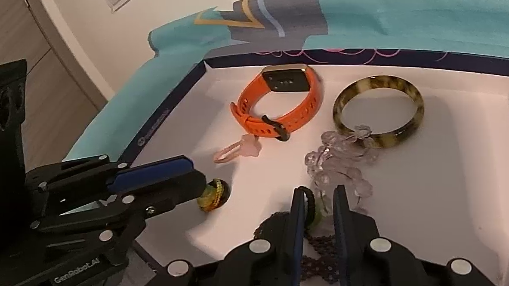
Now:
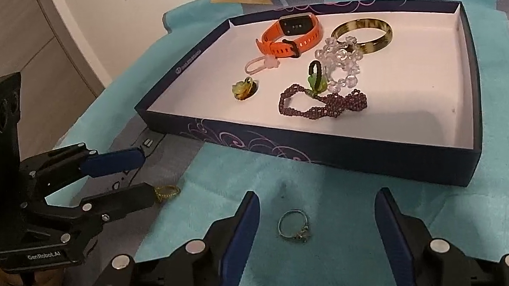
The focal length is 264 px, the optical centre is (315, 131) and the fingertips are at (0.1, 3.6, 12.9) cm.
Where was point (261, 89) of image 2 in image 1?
[234, 196]
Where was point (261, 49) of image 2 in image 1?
[238, 119]
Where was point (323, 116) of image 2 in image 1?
[314, 276]
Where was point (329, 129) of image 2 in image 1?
out of view
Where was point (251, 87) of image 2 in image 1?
[221, 194]
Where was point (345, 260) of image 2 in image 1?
out of view
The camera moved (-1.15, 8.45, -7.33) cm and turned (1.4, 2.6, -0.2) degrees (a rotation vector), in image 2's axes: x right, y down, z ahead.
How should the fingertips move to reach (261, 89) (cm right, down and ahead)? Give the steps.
In image 1: (234, 196)
Lens distortion: small
With the camera's turn undone = (234, 196) rotated by (-1.4, -2.6, 0.2) degrees = (220, 204)
Shift in y = 204 - 89 = 115 px
Pixels from centre = 204 - 131 = 73 px
Depth = (focal length * move down - pixels from centre * move ahead) / shift = (264 * 8.45 - 73 * (-7.33)) / 115 = (2230.8 - (-535.09)) / 115 = 2765.89 / 115 = 24.1 cm
Right of the camera ≈ -5.1 cm
Down from the camera ≈ -3.9 cm
Offset = (right, down, depth) - fingertips = (-5.1, -3.9, 24.1) - (0.1, 3.6, 12.9) = (-5.2, -7.5, 11.2) cm
Between the fingers? no
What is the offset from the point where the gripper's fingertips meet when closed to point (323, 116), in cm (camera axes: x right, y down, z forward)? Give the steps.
In image 1: (314, 276)
Lens distortion: noticeable, but triangulation still works here
With the camera's turn undone = (314, 276) rotated by (-1.4, -2.6, 0.2) degrees = (301, 285)
Shift in y = 285 - 116 = 169 px
Pixels from centre = 285 - 131 = 154 px
Depth = (focal length * move down - pixels from centre * move ahead) / shift = (264 * 8.45 - 154 * (-7.33)) / 169 = (2230.8 - (-1128.82)) / 169 = 3359.62 / 169 = 19.9 cm
Right of the camera = (x - centre x) * depth / focal length = (323 - 315) * 19.9 / 264 = 0.6 cm
Down from the camera = (y - centre y) * depth / focal length = (116 - 131) * 19.9 / 264 = -1.1 cm
Offset = (right, down, depth) - fingertips = (0.6, -1.1, 19.9) - (0.1, 3.6, 12.9) = (0.5, -4.7, 7.0) cm
Between the fingers? no
